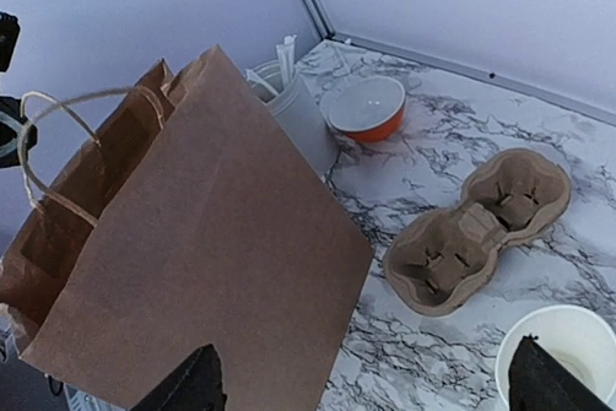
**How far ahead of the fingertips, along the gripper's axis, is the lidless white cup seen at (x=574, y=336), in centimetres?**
11.8 cm.

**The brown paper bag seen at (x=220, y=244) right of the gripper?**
No.

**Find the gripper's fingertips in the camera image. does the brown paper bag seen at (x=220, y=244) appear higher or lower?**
Higher.

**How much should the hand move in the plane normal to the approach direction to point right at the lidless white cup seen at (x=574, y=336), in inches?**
Right 6.1 in, then down 5.8 in.

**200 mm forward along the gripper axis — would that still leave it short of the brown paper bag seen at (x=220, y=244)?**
No.

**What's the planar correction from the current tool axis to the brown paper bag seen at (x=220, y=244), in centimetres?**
Left 9.9 cm, then down 9.1 cm.

